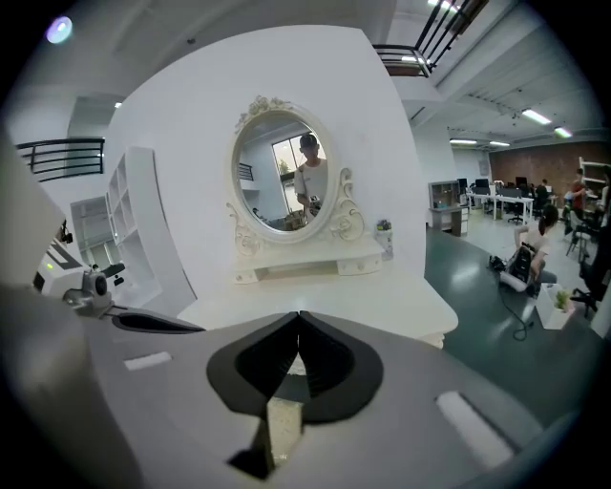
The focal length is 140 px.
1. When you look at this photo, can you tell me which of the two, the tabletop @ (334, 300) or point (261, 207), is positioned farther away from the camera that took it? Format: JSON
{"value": "point (261, 207)"}
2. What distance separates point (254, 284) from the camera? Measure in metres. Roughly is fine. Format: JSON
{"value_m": 0.66}
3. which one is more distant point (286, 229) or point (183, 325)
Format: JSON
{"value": "point (286, 229)"}
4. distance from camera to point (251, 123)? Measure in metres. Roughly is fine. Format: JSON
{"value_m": 0.55}
